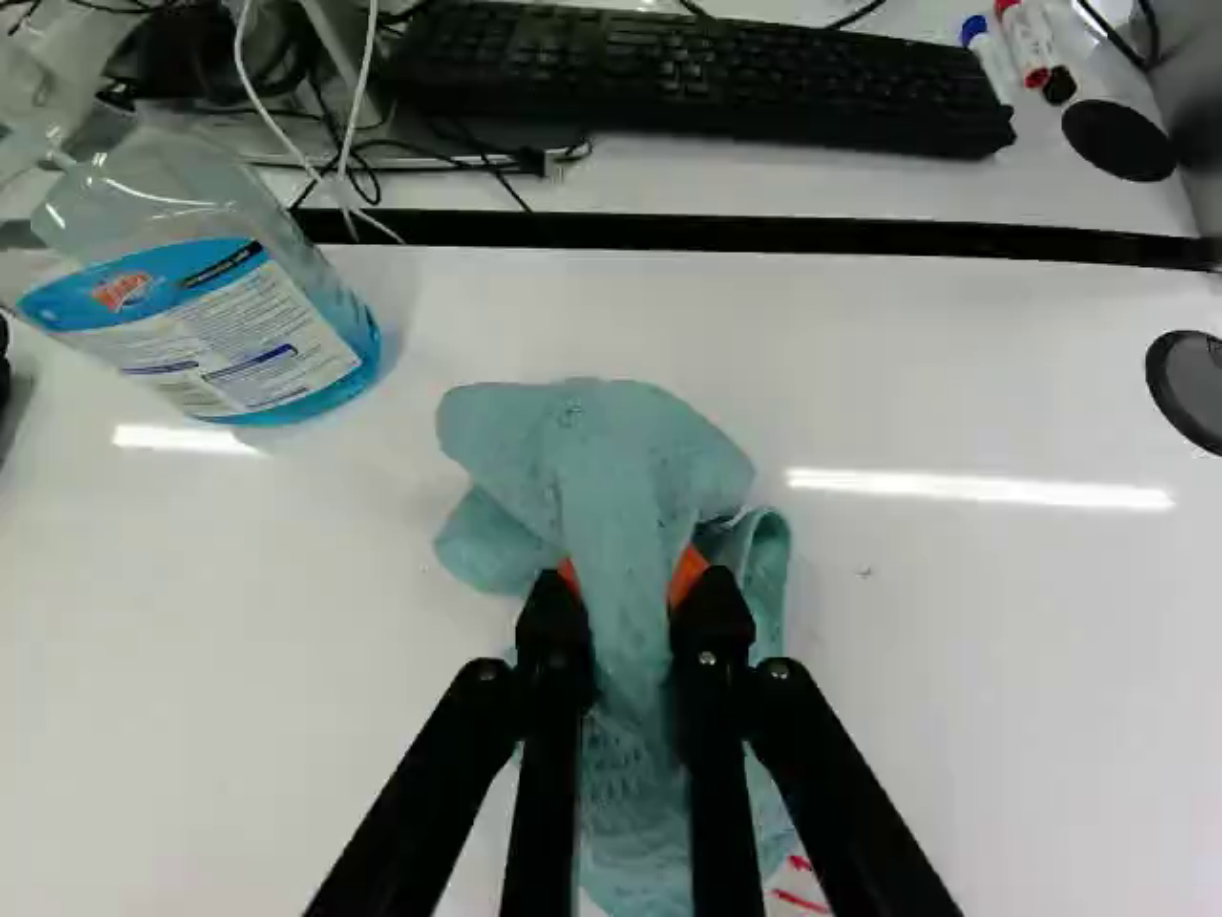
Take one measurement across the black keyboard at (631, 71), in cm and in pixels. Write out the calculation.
True span: about 43.3 cm
Edges: (395, 51), (996, 102)
Apparent span = sqrt((996 - 395)^2 + (102 - 51)^2) = 603 px
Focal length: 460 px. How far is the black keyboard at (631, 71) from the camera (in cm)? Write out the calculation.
Depth = focal length * true span / apparent span = 460 * 43.3 / 603 = 33.0 cm
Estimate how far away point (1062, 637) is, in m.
0.230
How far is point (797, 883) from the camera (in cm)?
19.7
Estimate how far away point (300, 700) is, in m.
0.223
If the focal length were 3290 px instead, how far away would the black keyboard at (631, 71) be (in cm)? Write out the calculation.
Depth = focal length * true span / apparent span = 3290 * 43.3 / 603 = 236.2 cm
